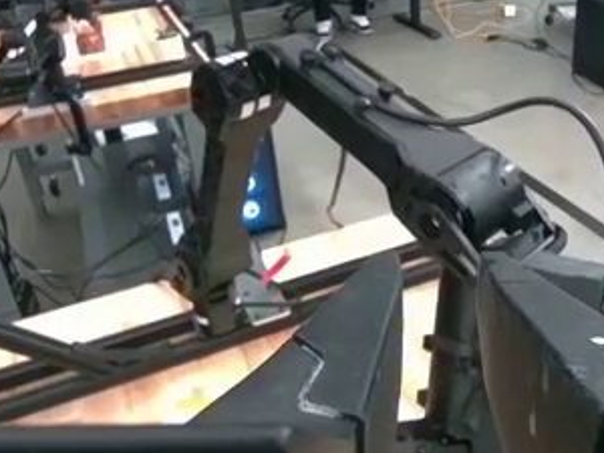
1. State how much farther from the camera the surface at (232, 31) is than the surface at (544, 441). (Unit: cm) Roughly is fine.
463
2. What depth would a depth sensor at the camera report for the surface at (105, 419), in cm? Roughly is fine.
77
3. distance camera the surface at (119, 343)
(Unit: cm) Roughly is fine.
85
4. Say the depth of the surface at (107, 164). (Unit: cm) Roughly is fine.
282
